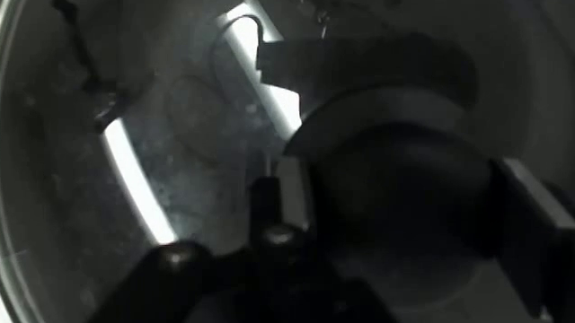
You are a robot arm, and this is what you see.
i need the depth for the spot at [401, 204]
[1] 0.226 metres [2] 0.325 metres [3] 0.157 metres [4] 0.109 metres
[3]

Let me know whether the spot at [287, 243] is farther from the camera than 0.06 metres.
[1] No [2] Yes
[2]

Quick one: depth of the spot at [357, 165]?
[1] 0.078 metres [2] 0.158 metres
[2]

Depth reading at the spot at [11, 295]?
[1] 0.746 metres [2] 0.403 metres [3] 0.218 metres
[3]

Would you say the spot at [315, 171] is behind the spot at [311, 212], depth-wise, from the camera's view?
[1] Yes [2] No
[1]

